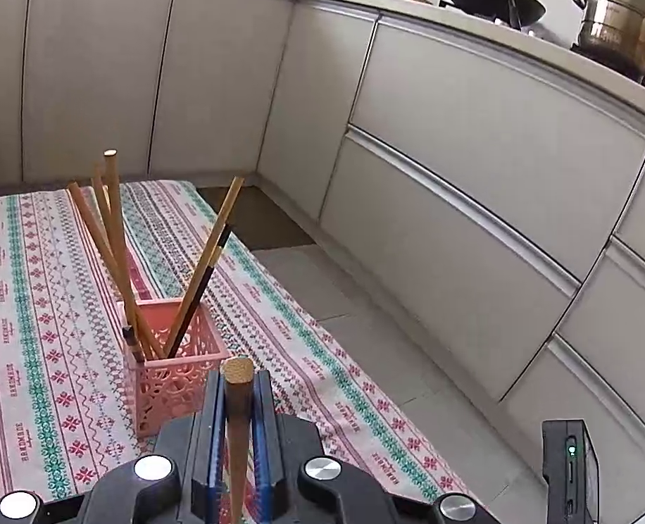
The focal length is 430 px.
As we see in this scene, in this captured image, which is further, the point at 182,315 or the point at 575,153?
the point at 575,153

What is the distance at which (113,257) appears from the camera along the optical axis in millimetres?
285

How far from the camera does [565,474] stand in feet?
0.65

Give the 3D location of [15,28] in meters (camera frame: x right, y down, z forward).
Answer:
(-0.739, -0.616, 0.779)

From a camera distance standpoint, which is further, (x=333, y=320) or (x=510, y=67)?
(x=333, y=320)

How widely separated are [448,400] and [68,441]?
0.86 meters

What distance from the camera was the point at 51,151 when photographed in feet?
3.41

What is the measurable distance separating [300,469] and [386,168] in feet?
3.42

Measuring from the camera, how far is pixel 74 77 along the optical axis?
96.3cm

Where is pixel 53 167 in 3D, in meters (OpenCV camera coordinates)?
(-0.773, -0.287, 1.072)

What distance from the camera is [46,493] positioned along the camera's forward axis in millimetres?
256

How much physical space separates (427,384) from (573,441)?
2.657ft

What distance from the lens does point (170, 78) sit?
1144 millimetres

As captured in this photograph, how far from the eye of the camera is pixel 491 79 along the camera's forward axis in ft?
2.61

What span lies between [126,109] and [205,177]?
0.39m

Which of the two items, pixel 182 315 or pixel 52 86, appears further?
pixel 52 86

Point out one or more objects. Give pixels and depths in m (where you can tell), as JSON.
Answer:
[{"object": "pink basket", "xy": [172, 374], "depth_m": 0.307}, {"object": "steel pot", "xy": [627, 20]}, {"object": "single wooden chopstick", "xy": [239, 437], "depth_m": 0.118}]

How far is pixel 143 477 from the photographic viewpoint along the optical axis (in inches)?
2.62
